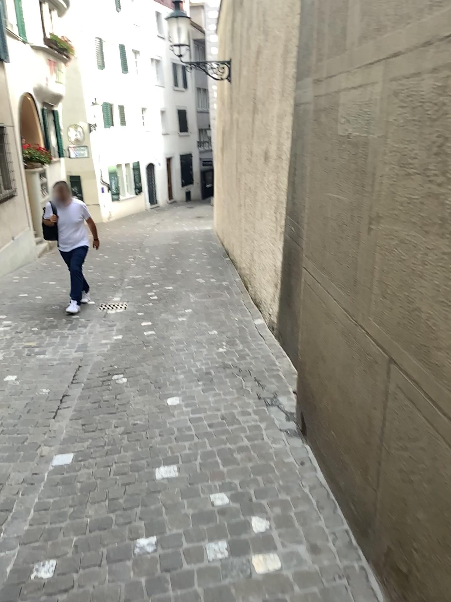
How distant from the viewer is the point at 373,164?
5.42 feet

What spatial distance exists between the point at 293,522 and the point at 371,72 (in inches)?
69.6

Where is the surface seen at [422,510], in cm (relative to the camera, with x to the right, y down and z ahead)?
(56, 60, 140)

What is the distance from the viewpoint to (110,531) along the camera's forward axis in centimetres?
214

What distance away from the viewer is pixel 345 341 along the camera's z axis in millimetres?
2025

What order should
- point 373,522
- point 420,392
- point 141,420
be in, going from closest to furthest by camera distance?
1. point 420,392
2. point 373,522
3. point 141,420

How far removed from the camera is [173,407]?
3.29m

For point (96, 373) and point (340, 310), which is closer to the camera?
point (340, 310)

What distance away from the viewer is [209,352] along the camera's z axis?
168 inches

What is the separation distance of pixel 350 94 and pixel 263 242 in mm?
3043

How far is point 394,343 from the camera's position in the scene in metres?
1.55

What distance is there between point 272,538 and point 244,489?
0.35 m

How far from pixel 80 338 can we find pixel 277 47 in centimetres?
322

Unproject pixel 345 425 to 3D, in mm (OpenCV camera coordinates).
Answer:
(499, 541, 2059)

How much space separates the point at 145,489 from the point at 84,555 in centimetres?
46

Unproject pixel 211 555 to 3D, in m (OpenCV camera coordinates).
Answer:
(-0.05, 1.02, 1.96)

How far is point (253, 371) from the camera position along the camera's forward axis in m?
3.78

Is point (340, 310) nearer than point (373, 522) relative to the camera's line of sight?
No

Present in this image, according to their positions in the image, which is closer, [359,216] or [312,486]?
[359,216]

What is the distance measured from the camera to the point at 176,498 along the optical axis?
2.33 metres

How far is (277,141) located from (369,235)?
9.01 ft

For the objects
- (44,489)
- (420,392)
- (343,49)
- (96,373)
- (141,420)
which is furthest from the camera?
(96,373)

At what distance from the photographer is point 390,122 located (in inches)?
59.8
